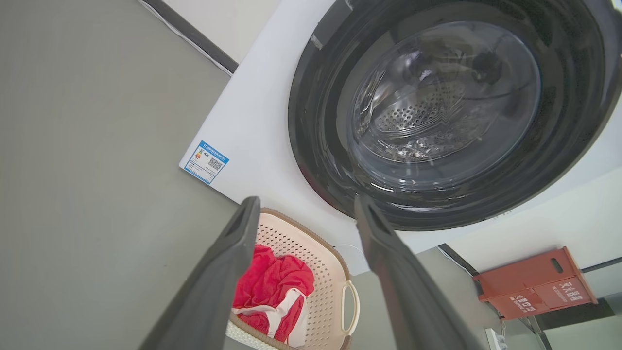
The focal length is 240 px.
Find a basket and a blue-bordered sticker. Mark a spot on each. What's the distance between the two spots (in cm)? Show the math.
Basket: at (284, 235), depth ≈ 59.6 cm
Blue-bordered sticker: at (206, 164), depth ≈ 57.7 cm
Difference in the image plane ≈ 25.5 cm
Depth difference = 59.6 - 57.7 = 1.9 cm
Straight-line distance = √(difference in the image plane² + depth difference²) = √(25.5² + 1.9²) = 25.6 cm
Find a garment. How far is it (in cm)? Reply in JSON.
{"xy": [275, 285], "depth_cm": 55.0}
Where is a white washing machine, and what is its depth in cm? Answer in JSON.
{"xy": [484, 101], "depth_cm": 42.4}
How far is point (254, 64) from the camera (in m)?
0.410
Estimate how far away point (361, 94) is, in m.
0.413
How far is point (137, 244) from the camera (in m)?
0.457
